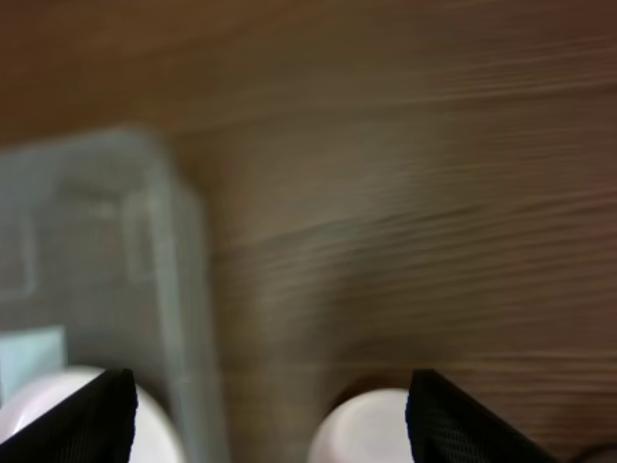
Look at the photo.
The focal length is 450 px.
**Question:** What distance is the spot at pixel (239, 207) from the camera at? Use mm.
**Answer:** 396

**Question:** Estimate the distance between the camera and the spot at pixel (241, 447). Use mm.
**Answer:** 385

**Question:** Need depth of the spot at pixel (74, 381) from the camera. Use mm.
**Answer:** 368

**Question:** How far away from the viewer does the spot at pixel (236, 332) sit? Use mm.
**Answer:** 391

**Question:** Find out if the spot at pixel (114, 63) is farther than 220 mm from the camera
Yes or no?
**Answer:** Yes

